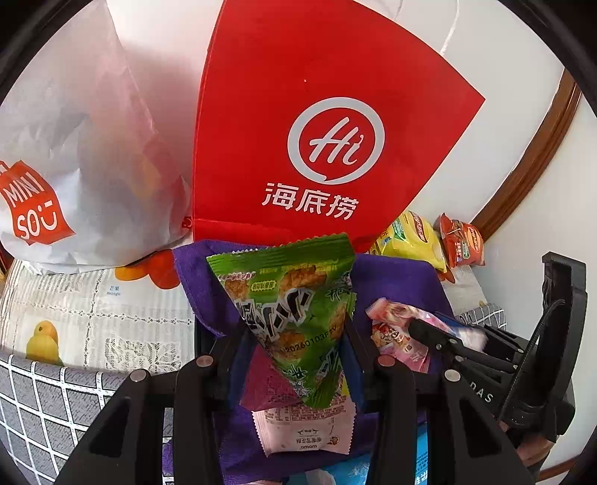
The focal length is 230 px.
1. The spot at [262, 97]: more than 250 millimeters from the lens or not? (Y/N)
N
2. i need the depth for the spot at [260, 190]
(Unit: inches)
Roughly 7.7 inches
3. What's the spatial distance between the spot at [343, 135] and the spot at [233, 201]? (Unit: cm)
Roughly 11.2 centimeters
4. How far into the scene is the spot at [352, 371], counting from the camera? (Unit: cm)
Roughly 8.0 centimeters
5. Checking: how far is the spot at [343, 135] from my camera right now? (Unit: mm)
Roughly 162 millimeters
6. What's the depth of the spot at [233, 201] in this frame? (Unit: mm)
Roughly 201 millimeters
